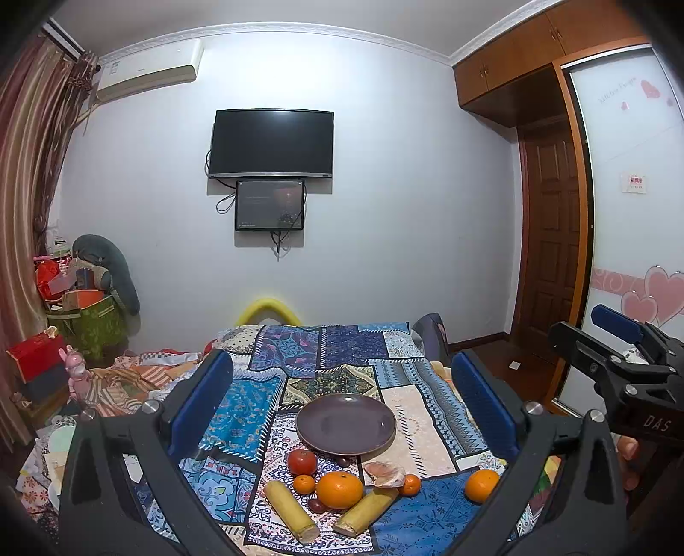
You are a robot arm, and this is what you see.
Q: Depth check: which is nearer the camera, point (528, 102) or point (290, 351)?
A: point (290, 351)
Q: Work out which of point (292, 193) and point (469, 477) is closer to the camera.
A: point (469, 477)
Q: Does point (226, 480) sit beyond the 0.1 meters mark from the camera?
A: yes
Q: What's the depth to point (151, 122)? Roughly is fine.
A: around 1.15 meters
